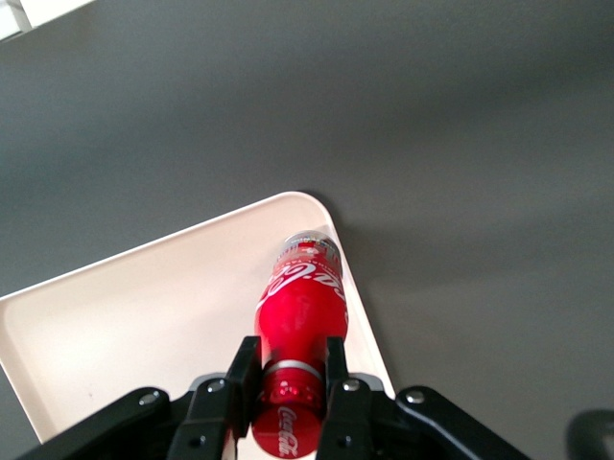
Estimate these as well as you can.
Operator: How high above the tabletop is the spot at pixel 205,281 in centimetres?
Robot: The spot at pixel 205,281 is 0.0 centimetres above the tabletop.
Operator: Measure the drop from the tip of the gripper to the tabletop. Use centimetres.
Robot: The tool tip's height over the tabletop is 17.2 centimetres.
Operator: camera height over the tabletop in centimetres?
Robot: The lens's height over the tabletop is 31.6 centimetres.
